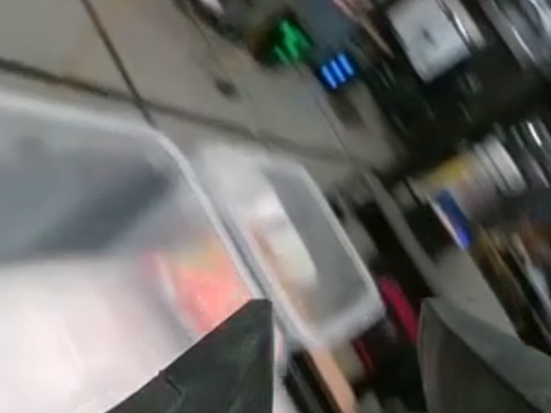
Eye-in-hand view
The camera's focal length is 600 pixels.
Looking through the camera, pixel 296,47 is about 178.7in away.
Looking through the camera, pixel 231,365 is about 3.0in away.
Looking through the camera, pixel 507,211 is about 41.9in away.
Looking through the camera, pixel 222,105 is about 139.6in away.
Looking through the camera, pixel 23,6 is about 93.6in away.
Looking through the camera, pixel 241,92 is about 151.4in away.
